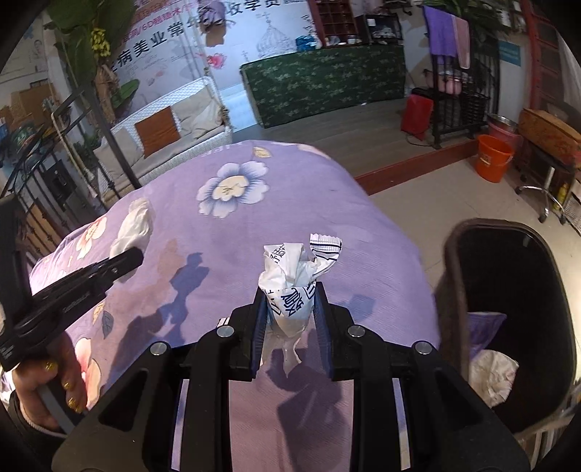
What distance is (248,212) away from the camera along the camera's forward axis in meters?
0.306

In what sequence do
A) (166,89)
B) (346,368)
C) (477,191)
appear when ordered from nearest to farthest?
(346,368) < (477,191) < (166,89)

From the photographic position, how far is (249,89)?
1.819 m

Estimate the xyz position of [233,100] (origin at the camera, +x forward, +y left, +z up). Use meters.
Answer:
(2.119, 0.654, 1.517)

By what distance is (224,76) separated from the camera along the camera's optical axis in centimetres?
190.4

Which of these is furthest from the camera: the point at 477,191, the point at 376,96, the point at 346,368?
the point at 376,96

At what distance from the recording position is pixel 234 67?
73.73 inches

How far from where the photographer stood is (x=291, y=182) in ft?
1.074

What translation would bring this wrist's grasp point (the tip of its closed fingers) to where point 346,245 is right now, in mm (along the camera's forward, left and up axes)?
(78, -50, 27)

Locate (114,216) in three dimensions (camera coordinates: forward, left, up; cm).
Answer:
(41.3, 42.6, 4.5)

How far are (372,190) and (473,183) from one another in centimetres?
73.3

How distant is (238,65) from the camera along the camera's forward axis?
1862 millimetres

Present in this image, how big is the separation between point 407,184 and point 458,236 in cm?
113.7

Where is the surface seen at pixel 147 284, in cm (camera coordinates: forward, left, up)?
(25.3, 19.6, -6.7)

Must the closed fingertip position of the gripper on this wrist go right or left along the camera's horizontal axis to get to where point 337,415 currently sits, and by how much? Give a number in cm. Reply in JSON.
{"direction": "right", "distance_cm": 2.9}

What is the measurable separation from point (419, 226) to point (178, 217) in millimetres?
1033

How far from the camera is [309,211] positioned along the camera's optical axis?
266mm

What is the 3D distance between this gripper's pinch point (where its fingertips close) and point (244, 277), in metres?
0.106

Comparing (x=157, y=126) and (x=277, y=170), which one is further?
(x=157, y=126)

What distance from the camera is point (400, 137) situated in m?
1.368

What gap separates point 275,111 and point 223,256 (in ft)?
6.986

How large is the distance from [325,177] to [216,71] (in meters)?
2.437

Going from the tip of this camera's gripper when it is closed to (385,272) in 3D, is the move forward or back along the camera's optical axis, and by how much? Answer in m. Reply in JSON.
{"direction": "forward", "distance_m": 0.051}

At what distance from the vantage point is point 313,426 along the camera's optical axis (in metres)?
0.109

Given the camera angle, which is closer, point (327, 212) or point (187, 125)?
point (327, 212)

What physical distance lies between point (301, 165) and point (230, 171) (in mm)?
135

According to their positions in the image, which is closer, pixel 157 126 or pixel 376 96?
pixel 157 126
